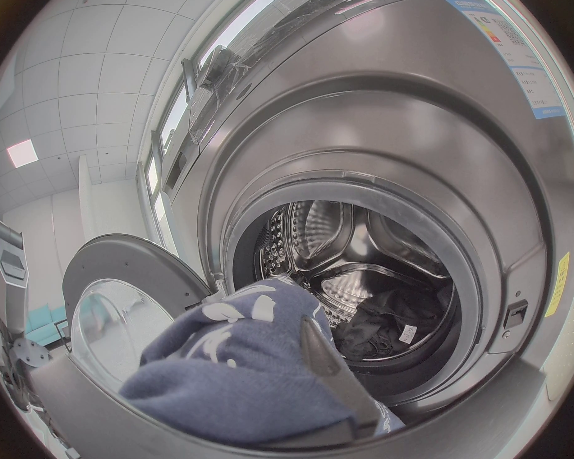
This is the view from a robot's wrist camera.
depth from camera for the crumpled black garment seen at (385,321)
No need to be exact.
I'd estimate 23 cm.
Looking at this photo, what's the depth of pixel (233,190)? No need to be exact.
19 cm.
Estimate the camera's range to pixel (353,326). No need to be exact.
I'd estimate 26 cm.
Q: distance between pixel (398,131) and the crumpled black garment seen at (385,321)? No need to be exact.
Straight line: 28 cm.
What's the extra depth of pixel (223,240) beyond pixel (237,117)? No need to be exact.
The gap is 9 cm.
